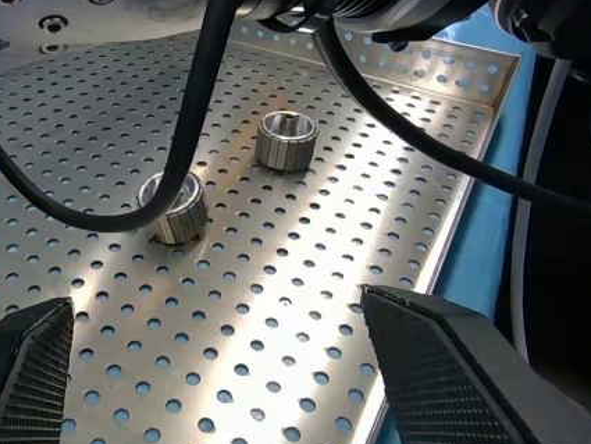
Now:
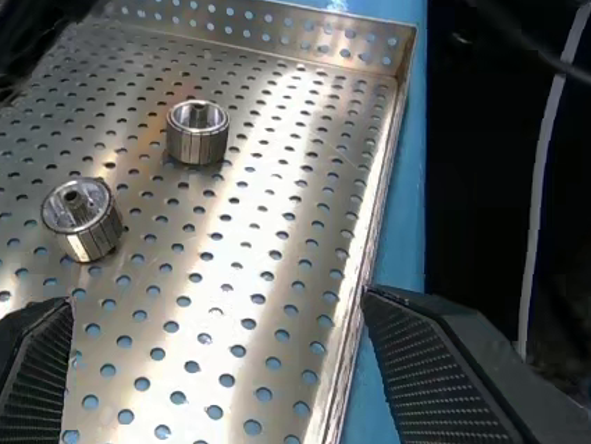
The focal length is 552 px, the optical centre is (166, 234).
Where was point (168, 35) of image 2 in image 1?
[268, 52]
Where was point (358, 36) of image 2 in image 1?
[456, 63]
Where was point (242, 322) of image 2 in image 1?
[309, 313]
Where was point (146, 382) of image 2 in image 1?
[214, 352]
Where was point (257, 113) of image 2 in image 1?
[346, 129]
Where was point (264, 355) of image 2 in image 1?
[326, 345]
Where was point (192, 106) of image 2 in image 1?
[283, 116]
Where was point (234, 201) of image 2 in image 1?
[314, 206]
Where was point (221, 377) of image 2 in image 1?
[283, 358]
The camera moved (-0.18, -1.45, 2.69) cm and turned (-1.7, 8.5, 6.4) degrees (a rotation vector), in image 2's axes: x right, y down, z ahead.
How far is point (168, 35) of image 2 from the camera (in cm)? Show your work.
Match in image 1: (268, 52)
Lens distortion: small
Corrected for the turn = (268, 52) rotated by (1.7, -8.5, -6.4) degrees = (164, 31)
Disparity in x = 164 - 168 = -4 px, too small to triangulate
Estimated depth ~ 43.8 cm
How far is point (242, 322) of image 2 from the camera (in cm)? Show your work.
Match in image 1: (309, 313)
Lens distortion: small
Corrected for the turn = (309, 313) rotated by (1.7, -8.5, -6.4) degrees = (231, 283)
Disparity in y = 283 - 322 = -39 px
Pixels from centre = 283 - 234 = 49 px
Depth = (focal length * move down - pixels from centre * move ahead) / disparity = (552 * (-1.45) - 49 * 2.69) / (-39) = (-800.4 - 131.81) / (-39) = -932.21 / (-39) = 23.9 cm
